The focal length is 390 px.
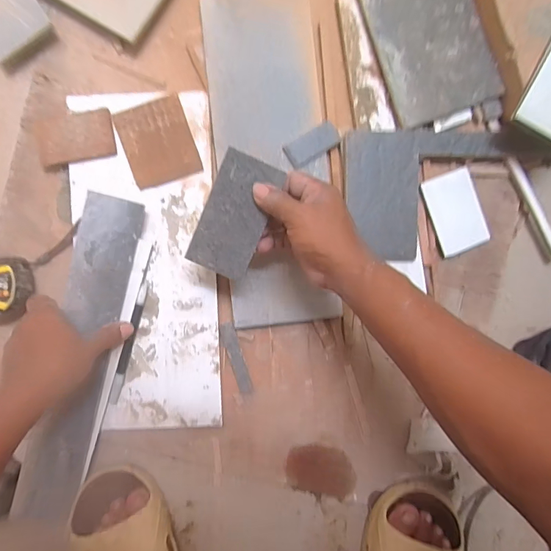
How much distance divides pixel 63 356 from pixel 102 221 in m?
0.154

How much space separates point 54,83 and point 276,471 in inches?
21.61

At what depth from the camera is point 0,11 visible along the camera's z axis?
45.5 centimetres

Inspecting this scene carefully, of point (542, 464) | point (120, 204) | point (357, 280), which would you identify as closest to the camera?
point (542, 464)

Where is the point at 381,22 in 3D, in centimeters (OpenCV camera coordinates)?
(12.4, -29.5, 45.5)

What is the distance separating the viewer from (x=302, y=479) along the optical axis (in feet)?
1.605

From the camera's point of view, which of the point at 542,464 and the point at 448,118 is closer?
the point at 542,464

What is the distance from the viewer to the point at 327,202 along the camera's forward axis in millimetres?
352

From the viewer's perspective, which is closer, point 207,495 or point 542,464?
point 542,464

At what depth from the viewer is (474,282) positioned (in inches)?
19.03

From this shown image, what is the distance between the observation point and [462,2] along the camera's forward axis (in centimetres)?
44.7

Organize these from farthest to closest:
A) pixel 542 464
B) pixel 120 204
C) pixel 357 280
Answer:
pixel 120 204, pixel 357 280, pixel 542 464

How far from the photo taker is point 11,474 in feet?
1.491

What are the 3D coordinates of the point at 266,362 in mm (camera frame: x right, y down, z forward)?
(-11, 106, 484)

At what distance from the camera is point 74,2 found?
46.9 centimetres

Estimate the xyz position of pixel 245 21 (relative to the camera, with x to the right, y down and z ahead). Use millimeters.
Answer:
(-36, -305, 471)

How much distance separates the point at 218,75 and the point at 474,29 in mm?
300

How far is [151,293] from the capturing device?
471 mm

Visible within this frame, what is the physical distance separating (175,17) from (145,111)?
0.121 metres

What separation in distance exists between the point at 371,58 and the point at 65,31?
37.4 cm

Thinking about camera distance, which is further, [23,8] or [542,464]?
[23,8]

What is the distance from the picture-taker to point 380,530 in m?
0.452

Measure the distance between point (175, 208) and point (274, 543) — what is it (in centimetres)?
43.3
